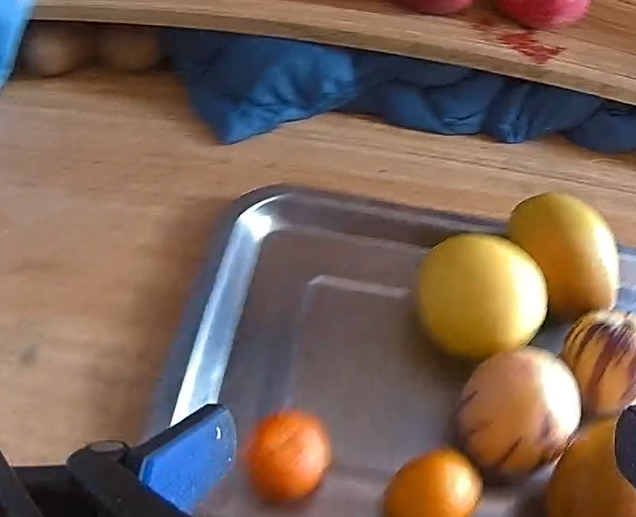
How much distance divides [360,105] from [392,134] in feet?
0.100

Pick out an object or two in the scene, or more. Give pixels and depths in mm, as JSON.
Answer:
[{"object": "steel tray", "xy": [228, 272], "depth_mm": 286}, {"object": "brown pear", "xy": [590, 506], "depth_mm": 183}]

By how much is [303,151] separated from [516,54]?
0.492 feet

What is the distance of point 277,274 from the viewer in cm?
29.6

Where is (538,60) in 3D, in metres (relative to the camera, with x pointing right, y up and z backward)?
(0.138, 0.129, -0.350)

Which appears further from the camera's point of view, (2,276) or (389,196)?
(389,196)

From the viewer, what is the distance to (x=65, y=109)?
380 mm

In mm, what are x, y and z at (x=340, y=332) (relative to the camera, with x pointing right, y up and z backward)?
(10, -34, -275)

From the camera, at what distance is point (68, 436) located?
22.7 cm

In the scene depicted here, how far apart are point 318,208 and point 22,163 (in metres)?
0.192

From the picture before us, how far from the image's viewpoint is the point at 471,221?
0.316 meters

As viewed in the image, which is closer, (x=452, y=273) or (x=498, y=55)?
(x=452, y=273)

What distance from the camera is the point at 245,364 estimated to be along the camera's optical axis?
0.852ft

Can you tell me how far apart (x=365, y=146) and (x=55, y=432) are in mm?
251

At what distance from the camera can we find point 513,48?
0.356m

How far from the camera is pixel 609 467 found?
0.613ft

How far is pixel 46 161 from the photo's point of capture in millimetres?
342

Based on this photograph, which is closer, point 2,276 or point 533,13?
point 2,276
